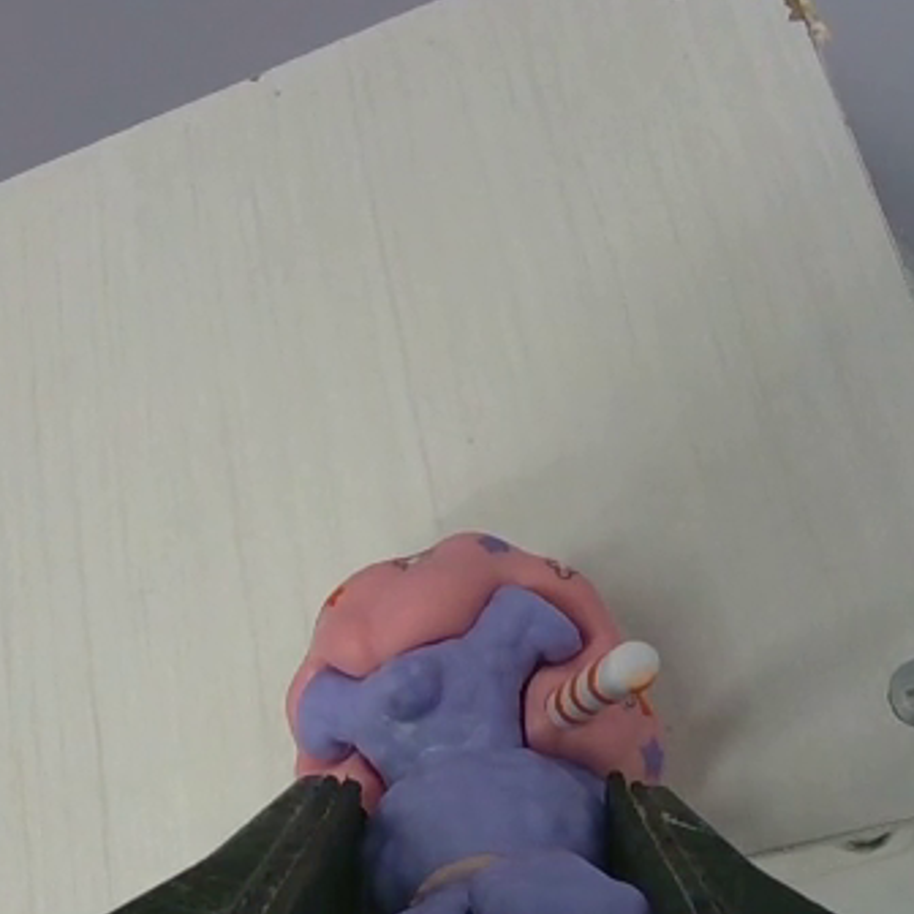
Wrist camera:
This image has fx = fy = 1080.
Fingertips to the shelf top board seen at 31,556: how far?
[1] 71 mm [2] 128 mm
2
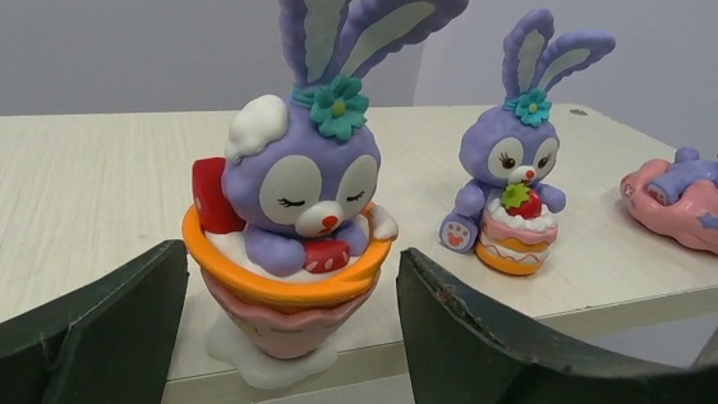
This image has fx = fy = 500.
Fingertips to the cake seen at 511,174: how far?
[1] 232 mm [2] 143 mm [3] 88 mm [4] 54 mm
3
